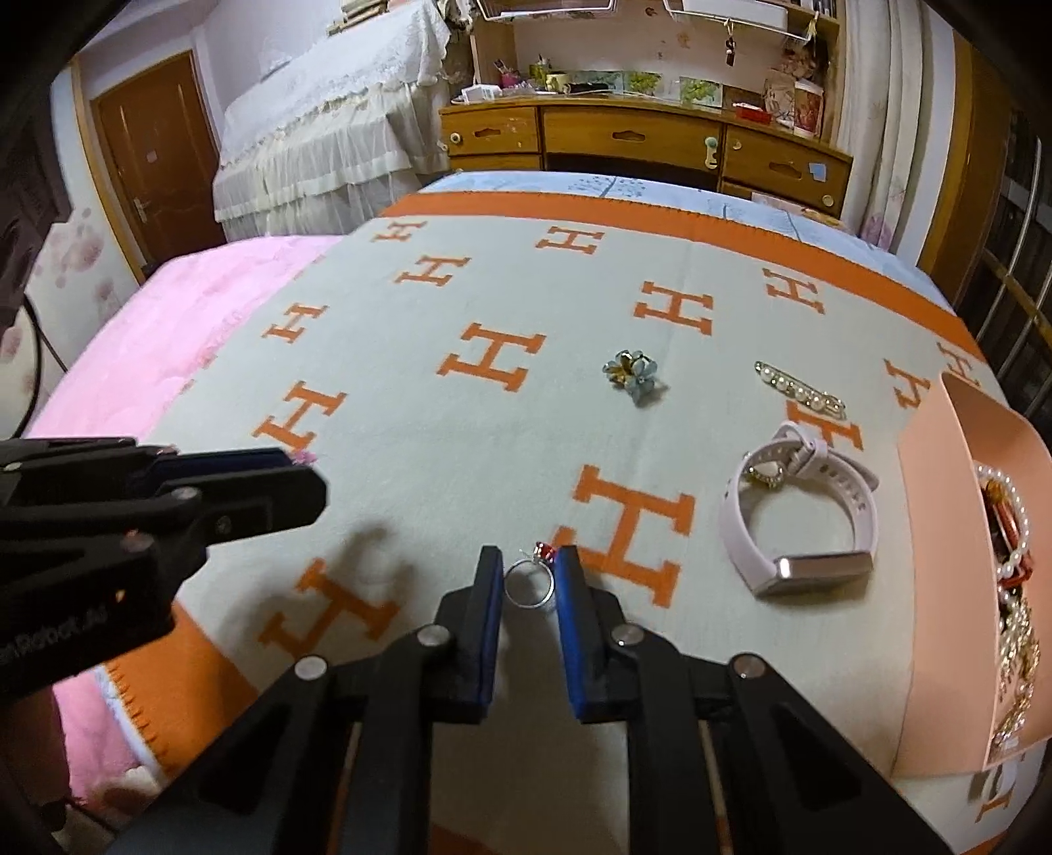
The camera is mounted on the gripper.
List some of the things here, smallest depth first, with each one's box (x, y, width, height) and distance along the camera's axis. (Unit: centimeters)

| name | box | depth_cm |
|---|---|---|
| pink smartwatch | [719, 422, 159, 174] | 12.9 |
| pearl brooch | [754, 362, 92, 58] | 16.0 |
| wooden desk | [441, 95, 411, 122] | 70.6 |

